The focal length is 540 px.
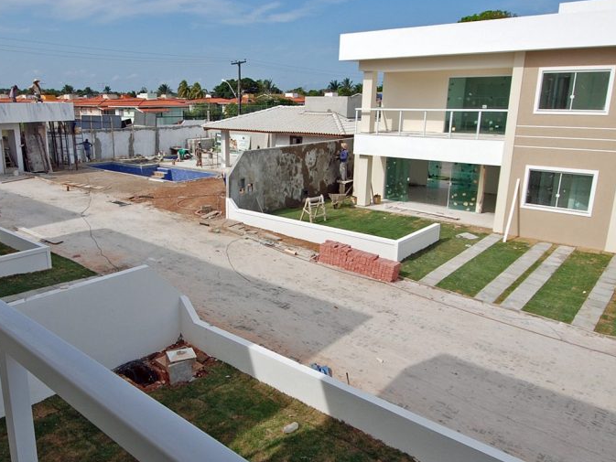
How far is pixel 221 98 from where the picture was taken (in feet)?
225

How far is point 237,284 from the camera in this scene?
40.5ft

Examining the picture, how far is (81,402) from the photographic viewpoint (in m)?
0.98

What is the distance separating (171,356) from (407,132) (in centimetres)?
1341

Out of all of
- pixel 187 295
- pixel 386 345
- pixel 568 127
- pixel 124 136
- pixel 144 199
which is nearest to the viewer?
pixel 386 345

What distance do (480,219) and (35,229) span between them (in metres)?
14.2

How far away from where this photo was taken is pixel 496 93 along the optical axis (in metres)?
17.8

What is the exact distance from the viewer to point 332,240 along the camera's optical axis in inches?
577

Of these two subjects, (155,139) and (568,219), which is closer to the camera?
(568,219)

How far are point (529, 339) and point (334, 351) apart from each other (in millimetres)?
3675

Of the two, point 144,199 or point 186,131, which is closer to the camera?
point 144,199

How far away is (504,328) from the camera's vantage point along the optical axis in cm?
1068

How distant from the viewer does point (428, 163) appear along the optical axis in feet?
70.5

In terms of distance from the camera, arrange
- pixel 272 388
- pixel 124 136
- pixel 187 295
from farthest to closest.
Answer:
1. pixel 124 136
2. pixel 187 295
3. pixel 272 388

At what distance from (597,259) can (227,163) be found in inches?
718

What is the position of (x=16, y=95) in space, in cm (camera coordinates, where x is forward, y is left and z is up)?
(2909, 1660, 770)

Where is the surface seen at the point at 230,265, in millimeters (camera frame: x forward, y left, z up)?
(13531, 2026, -878)

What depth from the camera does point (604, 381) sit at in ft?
29.5

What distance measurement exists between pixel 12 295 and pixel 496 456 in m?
8.03

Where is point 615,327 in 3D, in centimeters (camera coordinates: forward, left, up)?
(1083, -583, -185)

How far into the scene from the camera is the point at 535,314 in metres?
11.4

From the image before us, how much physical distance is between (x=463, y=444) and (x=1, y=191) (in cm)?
2132

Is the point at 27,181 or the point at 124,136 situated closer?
the point at 27,181
